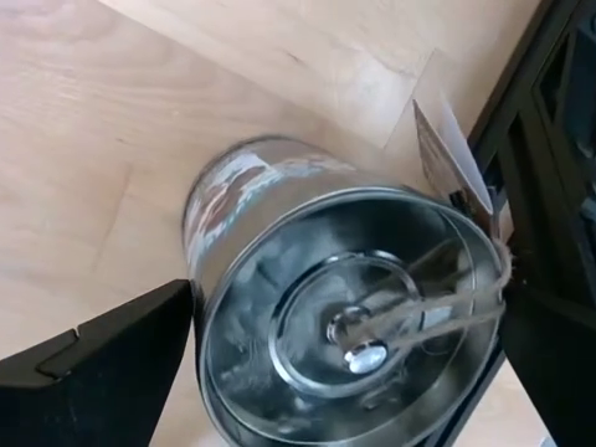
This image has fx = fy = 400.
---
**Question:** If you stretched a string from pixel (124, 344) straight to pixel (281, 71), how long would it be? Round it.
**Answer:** About 12 centimeters, straight-line.

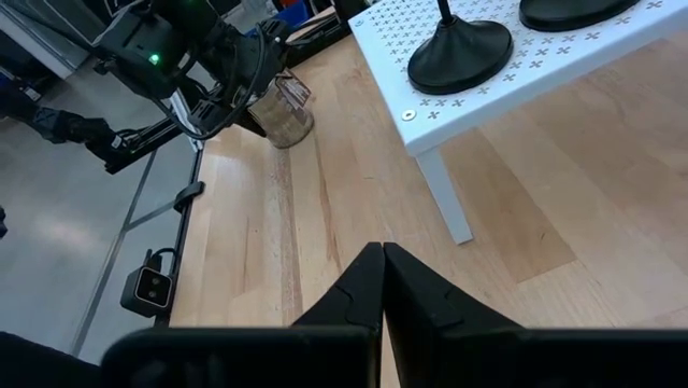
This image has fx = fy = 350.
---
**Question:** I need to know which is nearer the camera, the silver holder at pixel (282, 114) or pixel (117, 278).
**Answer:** The silver holder at pixel (282, 114) sits closer.

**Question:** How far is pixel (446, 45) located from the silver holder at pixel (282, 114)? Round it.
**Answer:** Estimated: 32 centimeters.

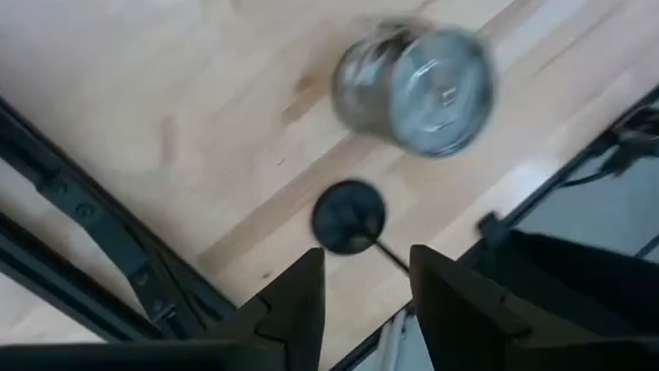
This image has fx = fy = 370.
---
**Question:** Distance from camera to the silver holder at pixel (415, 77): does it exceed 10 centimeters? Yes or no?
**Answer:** Yes.

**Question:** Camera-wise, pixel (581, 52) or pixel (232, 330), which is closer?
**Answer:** Pixel (232, 330) is nearer.

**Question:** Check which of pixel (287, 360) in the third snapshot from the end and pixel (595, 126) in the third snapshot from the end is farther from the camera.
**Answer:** That would be pixel (595, 126) in the third snapshot from the end.

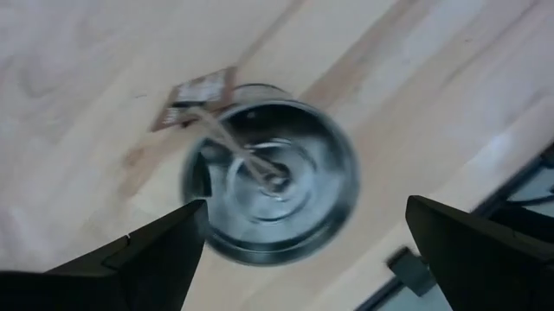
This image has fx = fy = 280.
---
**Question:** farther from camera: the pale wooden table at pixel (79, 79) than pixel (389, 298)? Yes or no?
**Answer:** No.

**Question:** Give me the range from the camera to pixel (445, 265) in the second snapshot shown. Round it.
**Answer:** Close to 30 centimeters.

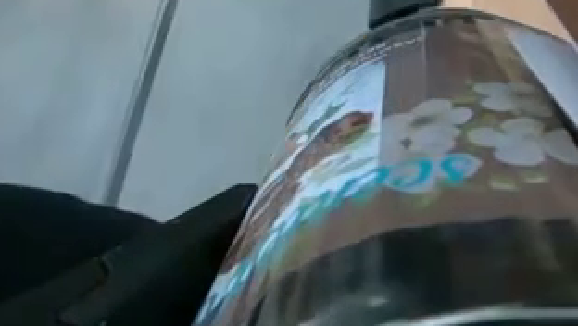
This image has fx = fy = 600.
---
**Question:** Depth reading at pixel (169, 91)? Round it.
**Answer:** Around 213 centimeters.

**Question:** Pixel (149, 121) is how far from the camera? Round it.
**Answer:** It's about 214 centimeters away.

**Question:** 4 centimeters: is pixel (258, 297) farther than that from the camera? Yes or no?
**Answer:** Yes.

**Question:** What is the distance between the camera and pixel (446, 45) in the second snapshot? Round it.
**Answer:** Looks like 22 centimeters.

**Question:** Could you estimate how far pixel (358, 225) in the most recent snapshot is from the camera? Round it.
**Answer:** I'd estimate 6 centimeters.

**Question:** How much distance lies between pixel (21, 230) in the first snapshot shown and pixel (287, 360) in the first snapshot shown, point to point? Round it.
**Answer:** The distance is about 12 centimeters.

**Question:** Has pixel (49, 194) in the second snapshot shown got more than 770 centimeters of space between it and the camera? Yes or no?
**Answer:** No.

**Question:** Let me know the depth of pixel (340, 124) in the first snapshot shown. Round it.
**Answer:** It's roughly 18 centimeters from the lens.

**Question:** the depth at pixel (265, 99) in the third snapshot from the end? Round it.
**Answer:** 27 centimeters, roughly.

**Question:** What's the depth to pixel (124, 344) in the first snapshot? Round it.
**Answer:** 7 centimeters.

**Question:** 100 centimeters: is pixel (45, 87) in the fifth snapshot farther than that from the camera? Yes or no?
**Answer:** Yes.

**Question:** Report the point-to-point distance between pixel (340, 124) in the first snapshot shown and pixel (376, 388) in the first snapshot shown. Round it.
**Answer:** Roughly 11 centimeters.

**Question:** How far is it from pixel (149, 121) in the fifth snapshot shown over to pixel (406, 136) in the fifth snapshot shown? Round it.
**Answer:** Looks like 213 centimeters.

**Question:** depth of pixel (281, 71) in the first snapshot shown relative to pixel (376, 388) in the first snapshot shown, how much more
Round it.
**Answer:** Around 6 centimeters deeper.

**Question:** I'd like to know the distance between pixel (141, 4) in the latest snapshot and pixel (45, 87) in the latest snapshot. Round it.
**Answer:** Straight line: 58 centimeters.

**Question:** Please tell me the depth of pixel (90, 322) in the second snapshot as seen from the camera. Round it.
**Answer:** Close to 188 centimeters.

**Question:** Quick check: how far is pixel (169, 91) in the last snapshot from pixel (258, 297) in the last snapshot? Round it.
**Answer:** I get 212 centimeters.

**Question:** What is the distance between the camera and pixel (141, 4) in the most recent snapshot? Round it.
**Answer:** Close to 250 centimeters.

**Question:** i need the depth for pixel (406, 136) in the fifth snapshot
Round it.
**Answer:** Roughly 7 centimeters.

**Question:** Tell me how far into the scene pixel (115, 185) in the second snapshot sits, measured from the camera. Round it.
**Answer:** Around 287 centimeters.

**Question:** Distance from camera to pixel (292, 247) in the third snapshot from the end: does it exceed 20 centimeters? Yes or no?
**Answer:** Yes.

